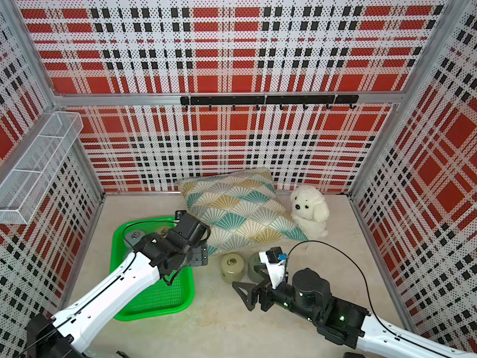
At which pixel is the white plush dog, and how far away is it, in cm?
(310, 209), 93.8 cm
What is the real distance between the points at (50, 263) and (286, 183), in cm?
102.1
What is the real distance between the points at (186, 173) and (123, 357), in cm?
78.9
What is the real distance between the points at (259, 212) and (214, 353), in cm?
48.1
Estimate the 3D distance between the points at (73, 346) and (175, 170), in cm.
90.7
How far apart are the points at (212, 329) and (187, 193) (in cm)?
51.4
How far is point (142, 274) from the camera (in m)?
0.484
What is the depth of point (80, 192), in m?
1.127
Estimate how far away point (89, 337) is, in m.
0.429
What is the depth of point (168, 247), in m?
0.537
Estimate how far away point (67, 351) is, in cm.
38.5
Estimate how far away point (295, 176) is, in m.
1.239
